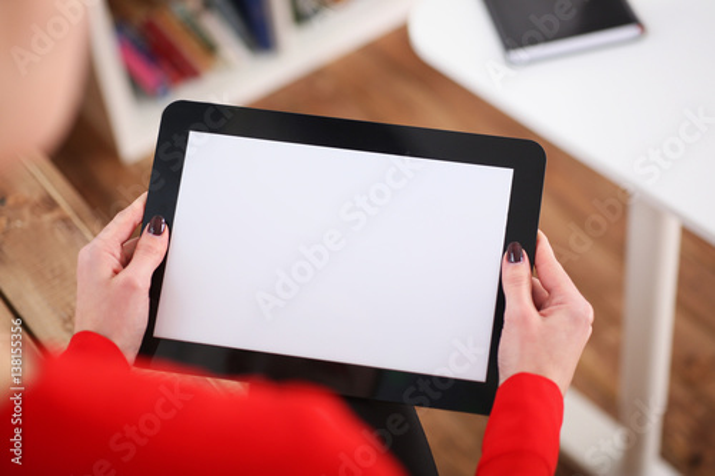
Prompt: Length of the tablet seen at (338, 250)? Tell me briefly.
Response: 25.5cm.

Prompt: How far off is the tablet seen at (338, 250) from whoever took this picture? Tell me briefly.
Response: 80.3cm from the camera.

